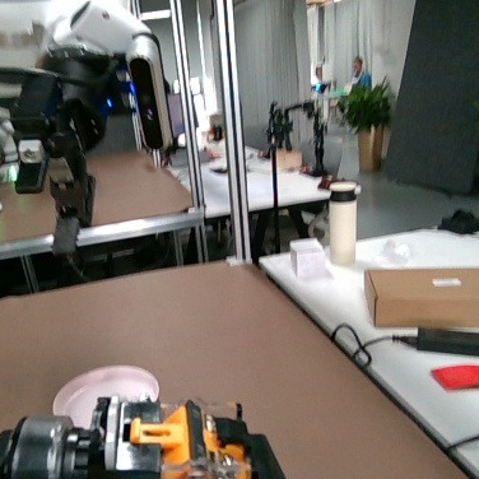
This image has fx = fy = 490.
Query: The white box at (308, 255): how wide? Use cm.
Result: around 8.6 centimetres
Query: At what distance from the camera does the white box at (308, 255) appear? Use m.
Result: around 1.288 metres
